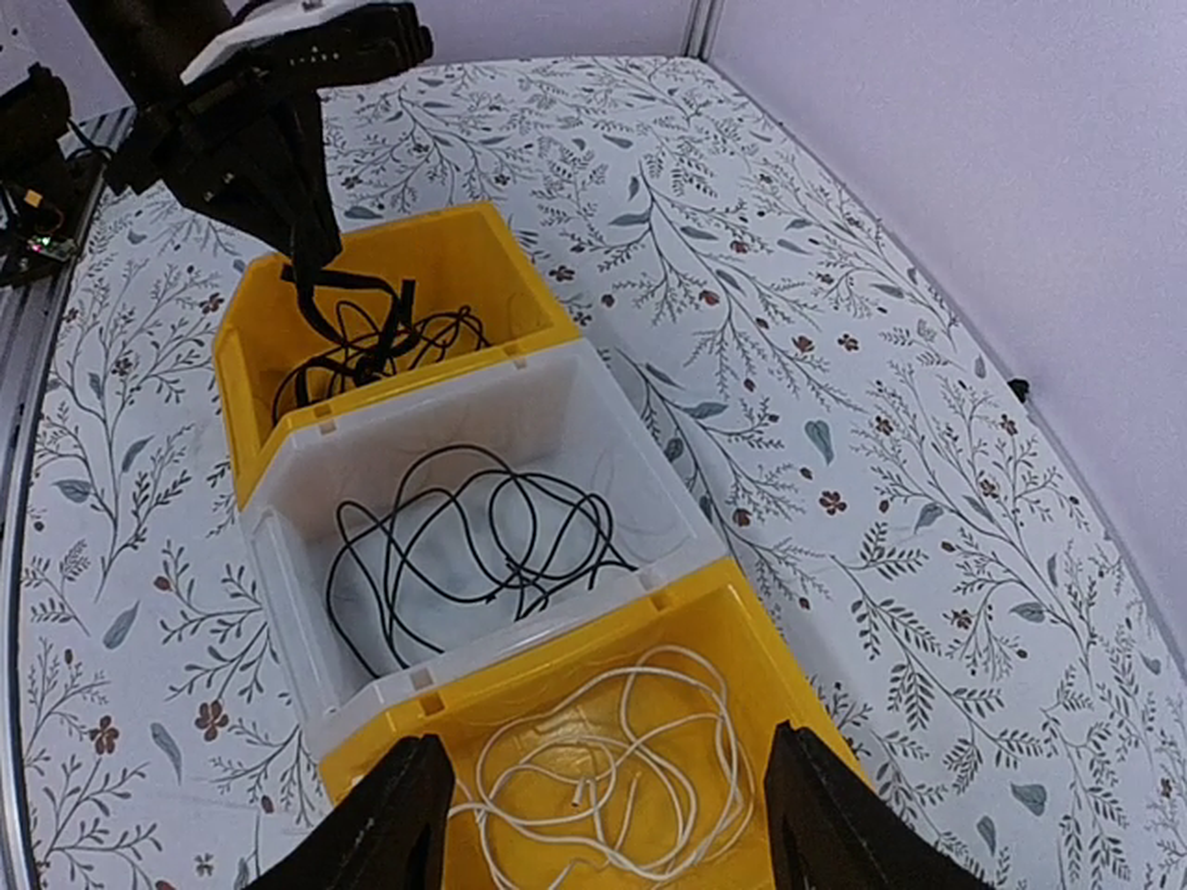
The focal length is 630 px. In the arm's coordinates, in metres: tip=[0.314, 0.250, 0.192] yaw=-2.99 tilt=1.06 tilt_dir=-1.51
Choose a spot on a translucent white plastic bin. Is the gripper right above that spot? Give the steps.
Translucent white plastic bin: pixel (549, 408)
Going straight down, the gripper lands at: (540, 804)
Error right in the image: about -0.001 m
Error up in the image: about 0.174 m
Image right, in the arm's axes = (cos(yaw), sin(yaw)) = (cos(-2.99), sin(-2.99)) = (-0.989, -0.151)
Image up, in the arm's axes = (-sin(yaw), cos(yaw)) = (0.151, -0.989)
Move = error right * image right + error up * image up = -0.001 * (-0.989, -0.151) + 0.174 * (0.151, -0.989) = (0.027, -0.172) m
New position = tip + move = (0.314, 0.250) + (0.027, -0.172) = (0.341, 0.078) m
Distance to move = sqrt(0.027^2 + (-0.172)^2) = 0.174 m
Lined up (within 0.02 m)? 0.174 >= 0.02, so no
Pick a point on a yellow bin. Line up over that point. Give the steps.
Yellow bin: pixel (464, 258)
Going straight down, the gripper lands at: (540, 804)
Error right in the image: about -0.055 m
Error up in the image: about 0.283 m
Image right, in the arm's axes = (cos(yaw), sin(yaw)) = (cos(-2.99), sin(-2.99)) = (-0.989, -0.151)
Image up, in the arm's axes = (-sin(yaw), cos(yaw)) = (0.151, -0.989)
Move = error right * image right + error up * image up = -0.055 * (-0.989, -0.151) + 0.283 * (0.151, -0.989) = (0.097, -0.272) m
New position = tip + move = (0.314, 0.250) + (0.097, -0.272) = (0.411, -0.022) m
Distance to move = sqrt(0.097^2 + (-0.272)^2) = 0.289 m
Lined up to begin with (within 0.02 m)? 0.289 >= 0.02, so no
